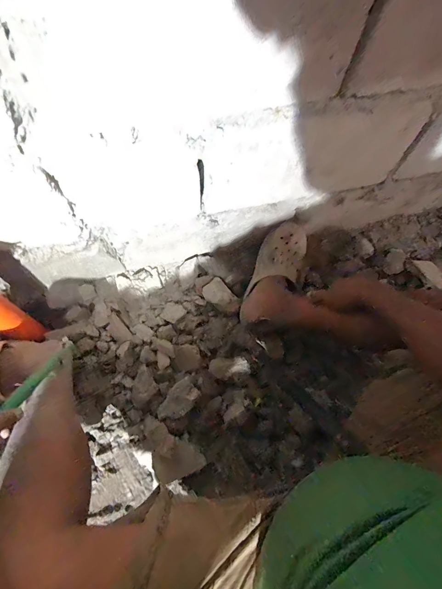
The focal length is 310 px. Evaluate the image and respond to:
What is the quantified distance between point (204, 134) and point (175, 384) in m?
0.48

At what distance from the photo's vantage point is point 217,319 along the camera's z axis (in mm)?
723

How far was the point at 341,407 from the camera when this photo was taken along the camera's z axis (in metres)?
0.65

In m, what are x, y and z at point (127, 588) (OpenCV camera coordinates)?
(-0.098, 0.308, 0.320)

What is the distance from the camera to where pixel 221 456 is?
61.5cm

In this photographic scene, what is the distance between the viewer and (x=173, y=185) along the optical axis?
54.6 cm

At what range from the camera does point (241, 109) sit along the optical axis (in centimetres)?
42.8

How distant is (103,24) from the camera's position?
303mm

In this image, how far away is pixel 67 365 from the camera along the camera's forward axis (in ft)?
1.93

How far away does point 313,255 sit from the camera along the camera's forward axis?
0.79 m

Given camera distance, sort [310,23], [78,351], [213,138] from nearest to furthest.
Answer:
[310,23], [213,138], [78,351]

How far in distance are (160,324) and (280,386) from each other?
0.999 feet

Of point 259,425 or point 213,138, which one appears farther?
point 259,425

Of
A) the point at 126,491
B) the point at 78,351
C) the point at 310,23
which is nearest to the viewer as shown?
the point at 310,23

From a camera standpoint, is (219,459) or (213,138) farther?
(219,459)

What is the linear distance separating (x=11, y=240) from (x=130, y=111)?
1.096 feet

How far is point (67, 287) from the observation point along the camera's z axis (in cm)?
74.3

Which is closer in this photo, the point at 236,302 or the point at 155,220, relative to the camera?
the point at 155,220

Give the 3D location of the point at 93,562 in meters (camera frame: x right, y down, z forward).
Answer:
(-0.134, 0.283, 0.322)

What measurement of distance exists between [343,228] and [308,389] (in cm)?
41.0

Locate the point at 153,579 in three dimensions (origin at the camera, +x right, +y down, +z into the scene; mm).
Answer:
(-75, 314, 337)

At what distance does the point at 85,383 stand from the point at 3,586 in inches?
16.06

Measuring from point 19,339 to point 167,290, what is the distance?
0.32 metres
